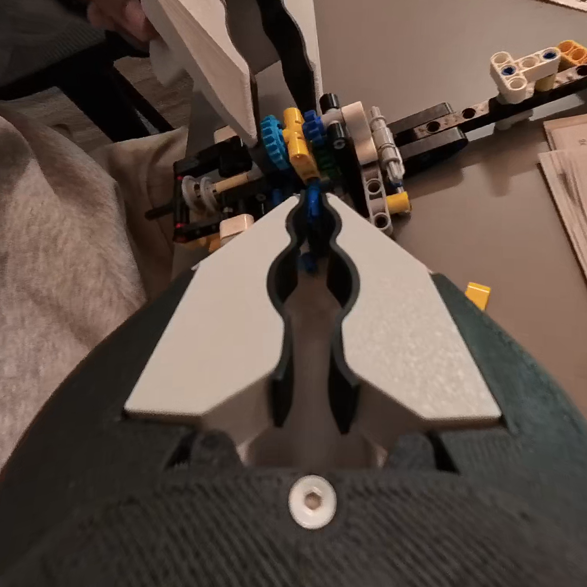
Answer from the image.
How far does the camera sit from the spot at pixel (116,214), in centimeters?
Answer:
23.9cm
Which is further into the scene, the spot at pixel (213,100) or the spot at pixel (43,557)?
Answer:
The spot at pixel (213,100)
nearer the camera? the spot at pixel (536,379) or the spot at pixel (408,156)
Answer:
The spot at pixel (536,379)
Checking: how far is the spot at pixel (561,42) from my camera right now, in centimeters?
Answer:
17.0cm
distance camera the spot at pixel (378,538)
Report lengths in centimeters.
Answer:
5.2cm
